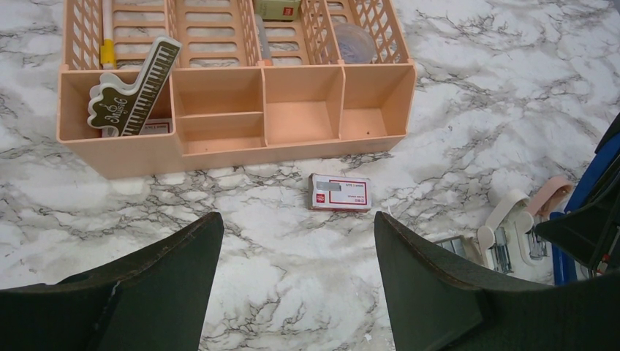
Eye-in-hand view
To be level with the ruler, the gripper must still advance fourteen centimetres.
Aligning the TCP with the ruler requires a shift to the left.
